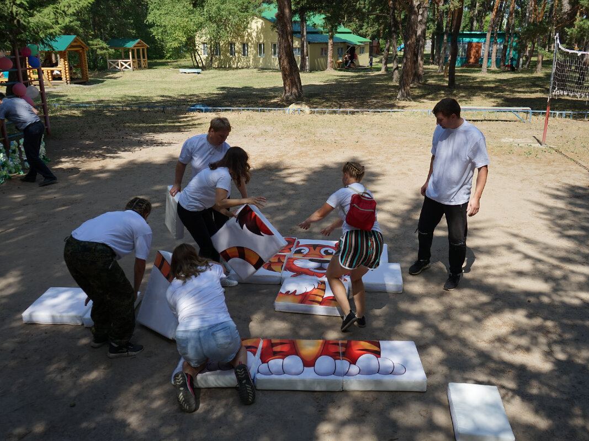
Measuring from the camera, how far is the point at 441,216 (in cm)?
559

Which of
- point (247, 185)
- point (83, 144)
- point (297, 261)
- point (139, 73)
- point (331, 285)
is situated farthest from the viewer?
point (139, 73)

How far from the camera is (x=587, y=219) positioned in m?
7.62

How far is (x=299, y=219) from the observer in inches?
305

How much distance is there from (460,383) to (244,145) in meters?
10.2

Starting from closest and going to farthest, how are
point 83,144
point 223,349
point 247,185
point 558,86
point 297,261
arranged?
point 223,349 < point 297,261 < point 247,185 < point 83,144 < point 558,86

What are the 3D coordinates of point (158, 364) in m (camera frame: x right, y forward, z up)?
(-1.18, 4.35, -1.24)

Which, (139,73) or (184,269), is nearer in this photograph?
(184,269)

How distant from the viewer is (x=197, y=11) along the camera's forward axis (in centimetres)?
4641

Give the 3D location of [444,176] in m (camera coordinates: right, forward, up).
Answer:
(1.58, 5.21, 0.46)

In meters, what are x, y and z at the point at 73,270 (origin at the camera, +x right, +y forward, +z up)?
(-1.77, 4.05, -0.41)

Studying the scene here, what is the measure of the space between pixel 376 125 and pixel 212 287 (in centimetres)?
1342

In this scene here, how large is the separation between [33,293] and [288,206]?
4.07m

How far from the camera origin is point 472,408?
3529 millimetres

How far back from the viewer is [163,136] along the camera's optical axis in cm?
1437

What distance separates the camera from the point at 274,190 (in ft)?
30.1

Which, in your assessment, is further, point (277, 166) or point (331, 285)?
point (277, 166)

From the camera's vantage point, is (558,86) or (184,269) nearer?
(184,269)

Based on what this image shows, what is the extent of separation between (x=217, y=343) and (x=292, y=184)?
6046 millimetres

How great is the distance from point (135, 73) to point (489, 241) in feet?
131

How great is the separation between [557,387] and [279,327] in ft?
8.03

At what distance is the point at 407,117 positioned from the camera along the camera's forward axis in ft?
59.4

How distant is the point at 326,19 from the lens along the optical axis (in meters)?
26.2
